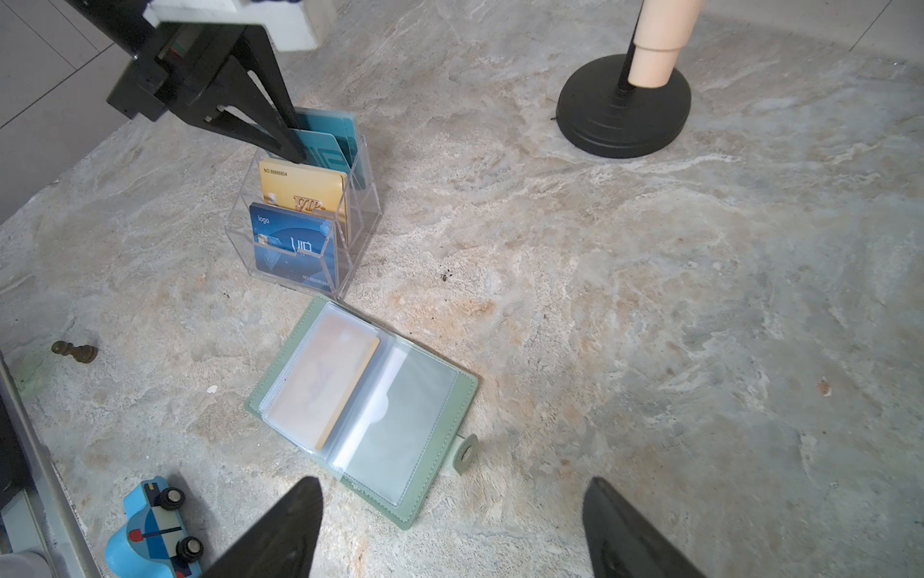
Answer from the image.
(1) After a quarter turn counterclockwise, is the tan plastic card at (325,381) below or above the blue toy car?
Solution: above
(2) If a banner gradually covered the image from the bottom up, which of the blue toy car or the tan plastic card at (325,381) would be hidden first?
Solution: the blue toy car
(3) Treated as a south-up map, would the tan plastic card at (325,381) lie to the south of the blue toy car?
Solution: yes
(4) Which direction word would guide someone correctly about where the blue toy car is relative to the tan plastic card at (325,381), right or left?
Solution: left
